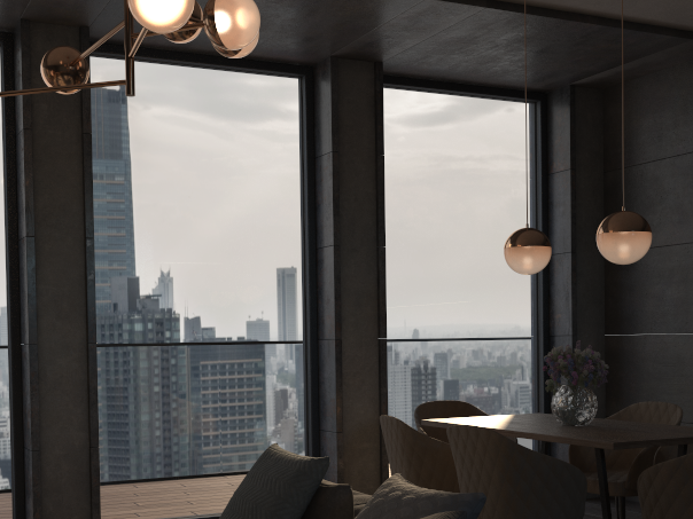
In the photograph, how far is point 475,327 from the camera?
24.0 feet

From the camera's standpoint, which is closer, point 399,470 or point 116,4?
point 399,470

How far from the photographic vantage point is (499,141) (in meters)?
7.54

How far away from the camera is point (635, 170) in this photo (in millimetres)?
7329

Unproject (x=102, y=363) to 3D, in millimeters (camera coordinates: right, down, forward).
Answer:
(-1479, 632, 6084)

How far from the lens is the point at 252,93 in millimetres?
6682

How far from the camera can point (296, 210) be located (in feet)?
22.2

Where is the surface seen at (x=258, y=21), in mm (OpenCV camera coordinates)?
(-290, -777, 3432)

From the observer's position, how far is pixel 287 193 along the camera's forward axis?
6733 millimetres

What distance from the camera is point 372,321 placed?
664 cm

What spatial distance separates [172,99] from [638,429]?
3513mm

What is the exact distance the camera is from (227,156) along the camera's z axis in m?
6.57

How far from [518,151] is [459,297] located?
1.19 meters

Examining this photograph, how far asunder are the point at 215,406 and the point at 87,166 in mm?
1680

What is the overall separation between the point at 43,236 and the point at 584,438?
3.23 metres

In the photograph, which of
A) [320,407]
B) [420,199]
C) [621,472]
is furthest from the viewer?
[420,199]

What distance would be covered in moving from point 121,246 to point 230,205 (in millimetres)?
766

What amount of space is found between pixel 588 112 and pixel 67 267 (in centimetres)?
397

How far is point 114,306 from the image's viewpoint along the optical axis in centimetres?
614

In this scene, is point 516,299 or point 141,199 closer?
point 141,199

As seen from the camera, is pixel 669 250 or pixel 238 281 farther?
pixel 669 250

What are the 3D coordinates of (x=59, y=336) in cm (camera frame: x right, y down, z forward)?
(-163, 44, 572)

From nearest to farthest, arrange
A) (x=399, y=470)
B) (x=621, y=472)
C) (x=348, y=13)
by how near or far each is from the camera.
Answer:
(x=399, y=470) < (x=621, y=472) < (x=348, y=13)
